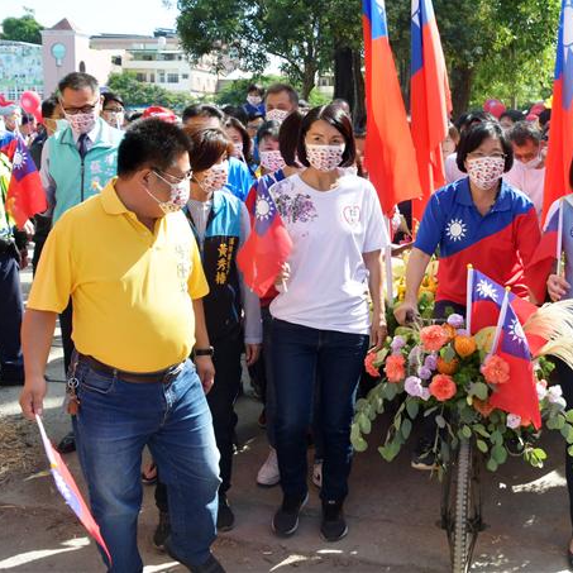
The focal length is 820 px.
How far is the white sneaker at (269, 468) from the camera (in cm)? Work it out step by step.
Edges: (275, 450), (257, 485)
Physical span parallel to the image plane ≈ 22.3 cm
Span in pixels = √((275 - 257)² + (485 - 450)²) = 39 px
Distance = focal length · physical span / span in pixels = 820 · 22.3 / 39 = 468.9 cm
